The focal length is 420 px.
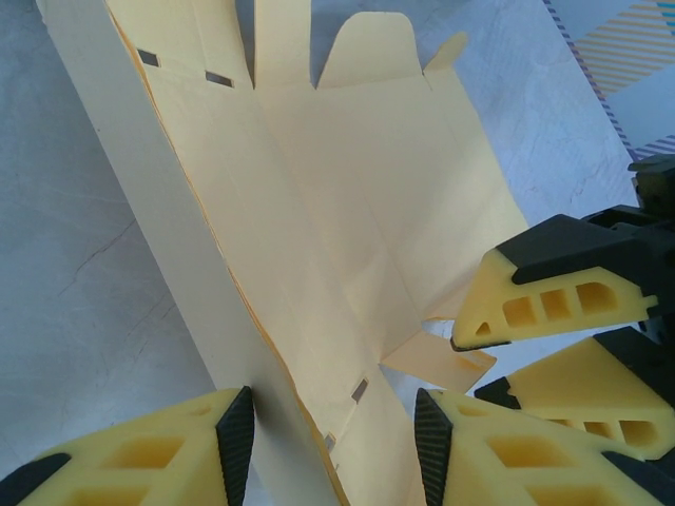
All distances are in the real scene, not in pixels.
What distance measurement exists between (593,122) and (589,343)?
40.6cm

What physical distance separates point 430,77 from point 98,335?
0.267 m

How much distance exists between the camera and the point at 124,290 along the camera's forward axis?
5.74 inches

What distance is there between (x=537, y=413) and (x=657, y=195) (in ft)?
0.280

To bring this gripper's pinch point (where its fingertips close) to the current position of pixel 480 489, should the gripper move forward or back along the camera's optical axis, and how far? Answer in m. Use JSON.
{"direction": "back", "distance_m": 0.036}

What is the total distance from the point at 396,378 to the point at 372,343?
23 millimetres

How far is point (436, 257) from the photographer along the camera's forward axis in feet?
0.816

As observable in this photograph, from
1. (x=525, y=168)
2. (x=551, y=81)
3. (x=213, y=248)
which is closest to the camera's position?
(x=213, y=248)

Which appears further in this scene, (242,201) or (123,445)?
(242,201)

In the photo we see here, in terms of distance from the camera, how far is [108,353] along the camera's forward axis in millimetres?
138

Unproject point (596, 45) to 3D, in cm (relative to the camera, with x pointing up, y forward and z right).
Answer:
(26.8, 52.7, 34.1)

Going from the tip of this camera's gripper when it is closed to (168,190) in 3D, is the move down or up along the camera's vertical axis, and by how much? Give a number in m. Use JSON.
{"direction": "up", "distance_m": 0.052}

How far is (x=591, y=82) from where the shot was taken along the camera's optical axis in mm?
545

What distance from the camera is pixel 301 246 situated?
7.31 inches

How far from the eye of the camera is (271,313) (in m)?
0.162

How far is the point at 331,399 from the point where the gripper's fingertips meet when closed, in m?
0.084

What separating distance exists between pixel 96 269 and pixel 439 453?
12.5cm

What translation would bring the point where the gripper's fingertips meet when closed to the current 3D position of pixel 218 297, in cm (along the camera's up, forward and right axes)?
(2.4, 1.1, -2.9)

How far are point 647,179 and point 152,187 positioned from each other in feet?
0.524

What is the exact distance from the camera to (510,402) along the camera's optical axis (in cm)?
15.6

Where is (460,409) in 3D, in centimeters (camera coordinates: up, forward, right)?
(-2.9, 7.8, 2.4)

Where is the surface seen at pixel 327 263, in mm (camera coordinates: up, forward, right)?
(-4, 195, -2)

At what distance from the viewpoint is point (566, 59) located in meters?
0.476

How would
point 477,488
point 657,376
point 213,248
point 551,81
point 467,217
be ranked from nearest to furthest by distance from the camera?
point 477,488
point 213,248
point 657,376
point 467,217
point 551,81

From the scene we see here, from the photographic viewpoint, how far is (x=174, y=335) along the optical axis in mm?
152

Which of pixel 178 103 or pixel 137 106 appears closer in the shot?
pixel 137 106

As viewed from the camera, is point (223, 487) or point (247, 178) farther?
point (247, 178)
